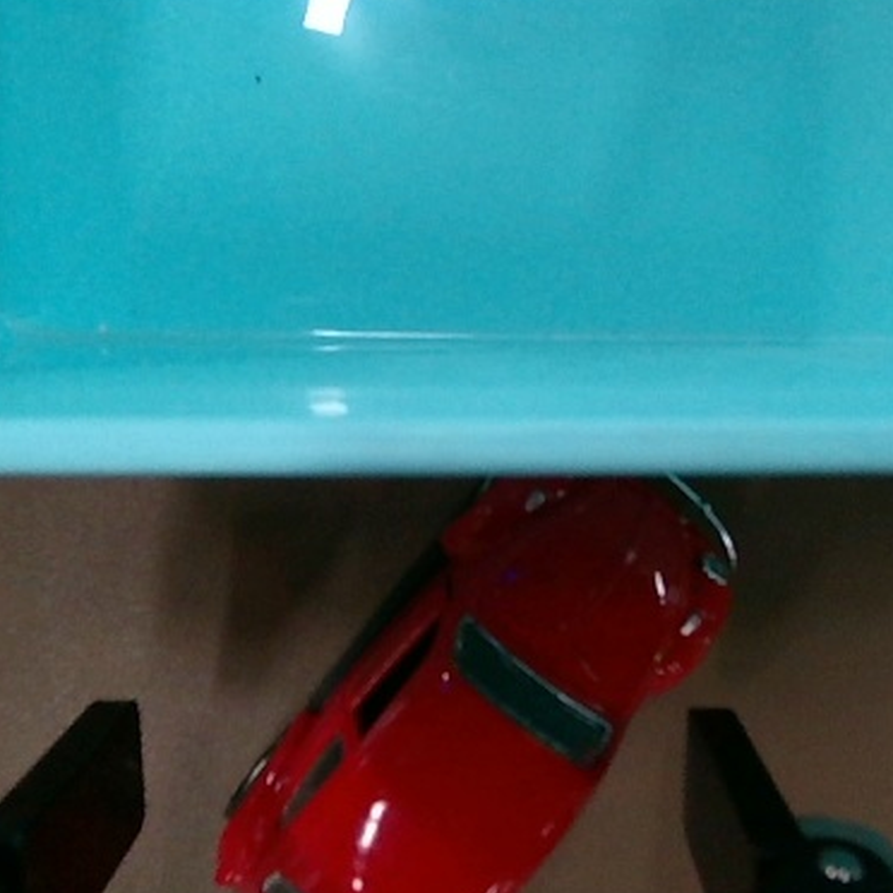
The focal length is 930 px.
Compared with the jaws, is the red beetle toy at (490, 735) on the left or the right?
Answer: right
